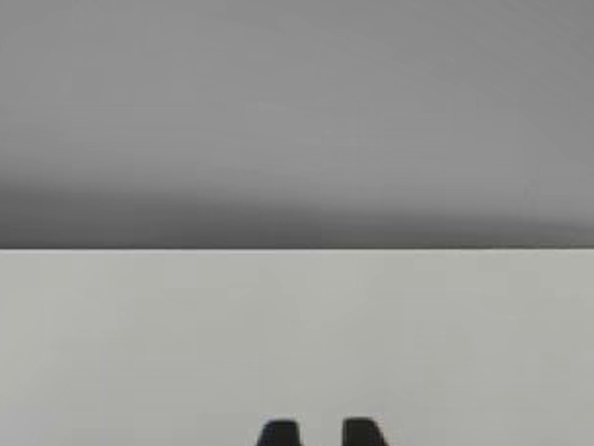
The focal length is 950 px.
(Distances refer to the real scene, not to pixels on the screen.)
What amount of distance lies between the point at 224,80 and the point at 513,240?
12.3 centimetres

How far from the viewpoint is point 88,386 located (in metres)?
0.34

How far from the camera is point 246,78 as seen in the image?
13.06 inches

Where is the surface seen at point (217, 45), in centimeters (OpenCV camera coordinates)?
(-2.6, -5.9, 32.3)

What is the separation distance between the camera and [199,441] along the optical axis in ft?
1.03

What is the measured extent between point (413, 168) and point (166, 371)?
0.11 m

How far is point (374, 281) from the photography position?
339mm

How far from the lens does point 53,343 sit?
1.174 ft

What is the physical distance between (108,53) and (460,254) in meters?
0.14

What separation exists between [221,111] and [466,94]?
9.1 centimetres

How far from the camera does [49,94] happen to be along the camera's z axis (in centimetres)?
36.7

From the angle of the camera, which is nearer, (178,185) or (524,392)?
(524,392)

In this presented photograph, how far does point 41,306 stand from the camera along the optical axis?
37.1cm

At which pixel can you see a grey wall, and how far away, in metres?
(207, 28), 0.318 metres

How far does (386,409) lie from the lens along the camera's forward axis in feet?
0.99

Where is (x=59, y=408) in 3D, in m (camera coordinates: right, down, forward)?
(-0.084, 0.066, 0.338)
